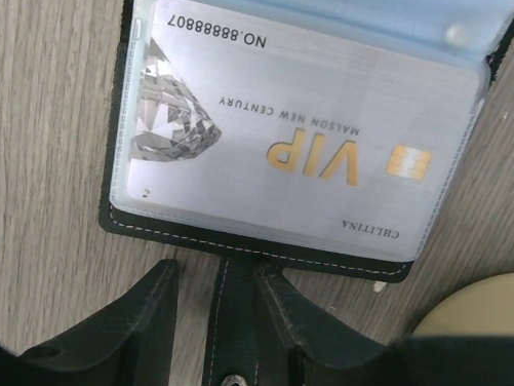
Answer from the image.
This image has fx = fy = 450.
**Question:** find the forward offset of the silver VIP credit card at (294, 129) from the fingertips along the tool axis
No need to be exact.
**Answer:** 0.01 m

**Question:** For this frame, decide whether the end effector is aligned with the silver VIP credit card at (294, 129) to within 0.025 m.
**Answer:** no

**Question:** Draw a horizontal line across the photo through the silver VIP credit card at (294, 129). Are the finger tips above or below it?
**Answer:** below

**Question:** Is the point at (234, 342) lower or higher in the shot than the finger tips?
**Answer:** lower

